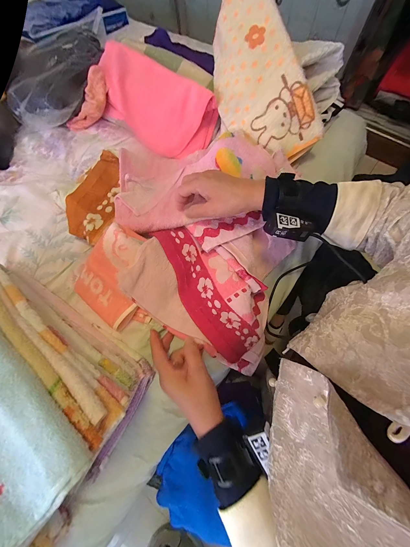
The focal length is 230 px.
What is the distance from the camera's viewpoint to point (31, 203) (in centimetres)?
48.0

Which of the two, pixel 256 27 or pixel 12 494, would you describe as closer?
pixel 12 494

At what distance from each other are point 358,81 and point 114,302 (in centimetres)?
135.1

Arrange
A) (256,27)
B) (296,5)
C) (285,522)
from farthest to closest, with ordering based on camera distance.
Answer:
1. (296,5)
2. (256,27)
3. (285,522)

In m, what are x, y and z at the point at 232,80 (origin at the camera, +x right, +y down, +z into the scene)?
(0.052, -0.364, 0.425)

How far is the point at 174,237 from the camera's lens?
40.6 cm

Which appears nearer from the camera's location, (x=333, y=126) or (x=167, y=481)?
(x=167, y=481)

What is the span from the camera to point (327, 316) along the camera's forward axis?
0.28m

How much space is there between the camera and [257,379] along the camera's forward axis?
0.76 metres

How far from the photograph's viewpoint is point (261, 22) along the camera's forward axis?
39.1cm

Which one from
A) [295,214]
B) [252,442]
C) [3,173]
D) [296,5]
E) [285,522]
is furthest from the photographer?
[296,5]

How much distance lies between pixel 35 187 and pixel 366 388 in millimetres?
651

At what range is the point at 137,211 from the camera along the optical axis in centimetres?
42.3

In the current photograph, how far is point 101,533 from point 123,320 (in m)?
0.32

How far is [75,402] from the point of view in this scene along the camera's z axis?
22.3 cm

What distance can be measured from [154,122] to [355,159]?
463 millimetres

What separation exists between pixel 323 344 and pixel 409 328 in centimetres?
7.7

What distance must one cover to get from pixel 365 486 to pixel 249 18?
0.64 metres

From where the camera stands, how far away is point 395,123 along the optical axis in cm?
103.9

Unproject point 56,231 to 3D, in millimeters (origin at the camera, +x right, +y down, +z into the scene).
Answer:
(-291, -83, 442)

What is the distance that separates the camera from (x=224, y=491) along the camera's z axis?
0.27m

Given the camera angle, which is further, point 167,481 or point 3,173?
point 3,173

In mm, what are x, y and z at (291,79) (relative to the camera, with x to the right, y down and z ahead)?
(150, -336, 389)
